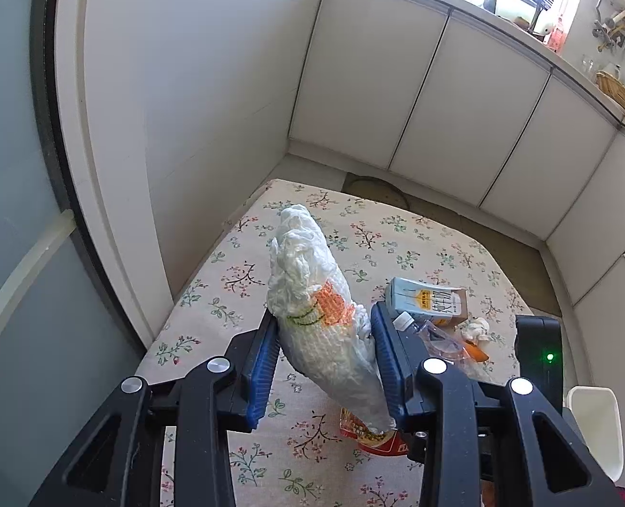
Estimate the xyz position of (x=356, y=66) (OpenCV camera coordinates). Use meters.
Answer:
(0.137, -0.604, 0.814)

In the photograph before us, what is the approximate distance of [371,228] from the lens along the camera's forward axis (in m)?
0.487

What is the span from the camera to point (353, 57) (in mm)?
794

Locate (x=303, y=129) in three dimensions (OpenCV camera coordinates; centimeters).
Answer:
(-3.8, -45.9, 102.7)

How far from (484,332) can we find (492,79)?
2.700 ft

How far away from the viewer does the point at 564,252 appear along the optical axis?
0.878 metres

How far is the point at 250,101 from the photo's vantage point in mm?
626

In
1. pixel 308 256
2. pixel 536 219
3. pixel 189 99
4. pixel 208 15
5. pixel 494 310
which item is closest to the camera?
pixel 308 256

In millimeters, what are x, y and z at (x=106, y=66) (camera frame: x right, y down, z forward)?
(-132, -113, 122)

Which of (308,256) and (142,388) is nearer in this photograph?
(142,388)

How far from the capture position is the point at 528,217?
988 millimetres

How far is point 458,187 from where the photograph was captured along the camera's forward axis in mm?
1011

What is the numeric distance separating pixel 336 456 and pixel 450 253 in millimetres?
394

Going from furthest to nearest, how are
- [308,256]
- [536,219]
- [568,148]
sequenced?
[536,219] > [568,148] > [308,256]

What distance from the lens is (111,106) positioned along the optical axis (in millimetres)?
145

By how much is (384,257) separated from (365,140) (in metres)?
0.683

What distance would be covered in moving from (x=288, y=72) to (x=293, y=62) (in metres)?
0.035

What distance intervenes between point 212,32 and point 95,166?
13.97 inches

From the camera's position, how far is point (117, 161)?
6.94 inches

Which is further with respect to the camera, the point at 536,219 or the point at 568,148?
the point at 536,219

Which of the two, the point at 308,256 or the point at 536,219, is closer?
the point at 308,256

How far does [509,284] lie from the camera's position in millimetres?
498

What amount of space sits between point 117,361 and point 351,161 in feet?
3.341
